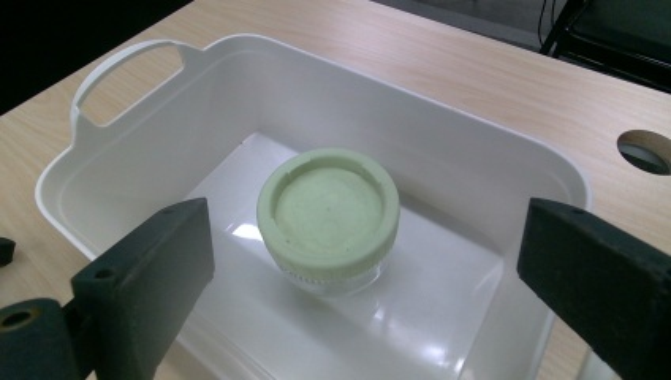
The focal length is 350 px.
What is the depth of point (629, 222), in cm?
25.6
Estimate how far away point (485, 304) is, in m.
0.23
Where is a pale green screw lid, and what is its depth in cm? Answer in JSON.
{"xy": [326, 208], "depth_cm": 19.5}
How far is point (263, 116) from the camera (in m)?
0.31
